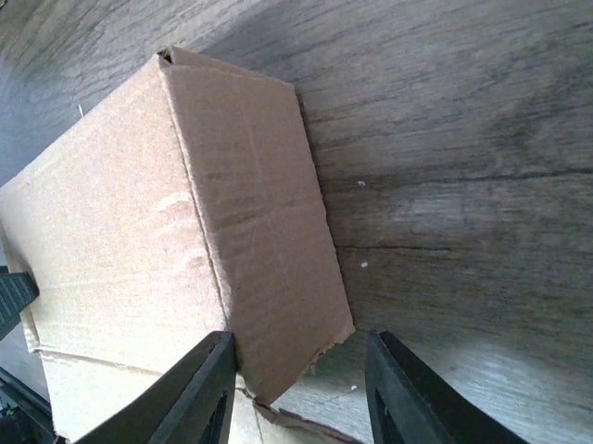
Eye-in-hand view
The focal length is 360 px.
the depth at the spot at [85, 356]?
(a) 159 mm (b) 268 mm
a
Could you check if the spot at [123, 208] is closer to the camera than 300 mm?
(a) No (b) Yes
b
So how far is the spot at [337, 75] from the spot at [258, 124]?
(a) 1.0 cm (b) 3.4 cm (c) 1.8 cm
b
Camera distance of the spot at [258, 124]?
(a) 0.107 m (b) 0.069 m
a
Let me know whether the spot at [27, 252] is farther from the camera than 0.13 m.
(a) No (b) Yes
b
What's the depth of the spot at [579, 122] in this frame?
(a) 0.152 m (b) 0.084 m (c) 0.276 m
b
